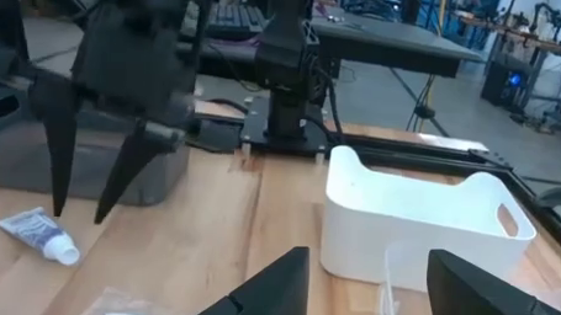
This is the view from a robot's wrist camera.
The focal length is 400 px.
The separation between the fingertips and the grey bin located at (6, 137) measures 17.2 in.
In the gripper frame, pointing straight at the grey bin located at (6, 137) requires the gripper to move down.
